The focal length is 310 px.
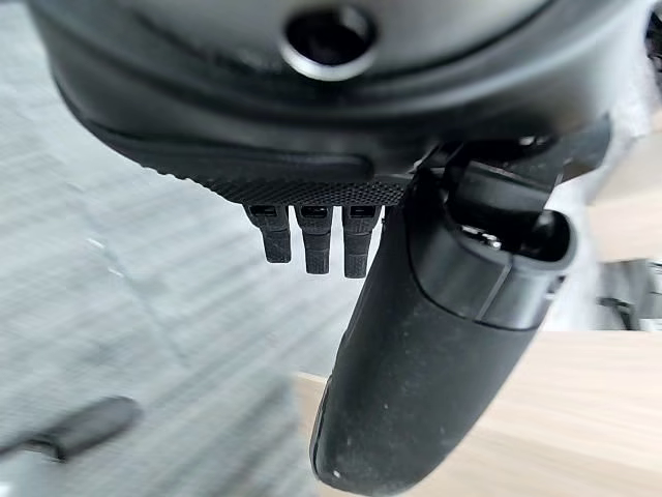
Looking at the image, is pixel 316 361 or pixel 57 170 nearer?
pixel 57 170

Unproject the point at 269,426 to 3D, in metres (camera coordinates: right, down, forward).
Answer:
(-0.154, 0.331, 0.630)

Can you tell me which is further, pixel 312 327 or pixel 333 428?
pixel 312 327

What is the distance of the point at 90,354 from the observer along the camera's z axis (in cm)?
49.3

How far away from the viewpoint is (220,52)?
0.046 metres

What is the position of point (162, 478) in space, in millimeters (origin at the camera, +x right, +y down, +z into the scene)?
(-305, 363, 522)

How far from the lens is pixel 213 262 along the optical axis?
0.614 metres

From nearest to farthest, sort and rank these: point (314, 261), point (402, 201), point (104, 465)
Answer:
point (402, 201) → point (314, 261) → point (104, 465)

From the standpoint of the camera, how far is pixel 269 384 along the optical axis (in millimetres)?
641

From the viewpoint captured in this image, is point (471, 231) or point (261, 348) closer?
point (471, 231)

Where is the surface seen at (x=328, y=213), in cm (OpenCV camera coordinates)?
(-0.7, -2.0, 13.1)

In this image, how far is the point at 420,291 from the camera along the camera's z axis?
66 mm

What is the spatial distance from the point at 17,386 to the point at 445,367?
0.635 meters

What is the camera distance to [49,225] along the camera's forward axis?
0.487 meters

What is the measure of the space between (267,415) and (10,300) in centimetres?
45.2

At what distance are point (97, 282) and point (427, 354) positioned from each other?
2.001ft

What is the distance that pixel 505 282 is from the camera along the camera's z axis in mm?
59

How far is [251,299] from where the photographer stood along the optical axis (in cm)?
64.5

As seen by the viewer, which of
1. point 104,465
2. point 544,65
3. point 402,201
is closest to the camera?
point 544,65

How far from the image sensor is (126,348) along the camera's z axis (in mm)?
519

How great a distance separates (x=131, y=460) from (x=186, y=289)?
28.3 cm

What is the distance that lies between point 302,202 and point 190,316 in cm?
56.8
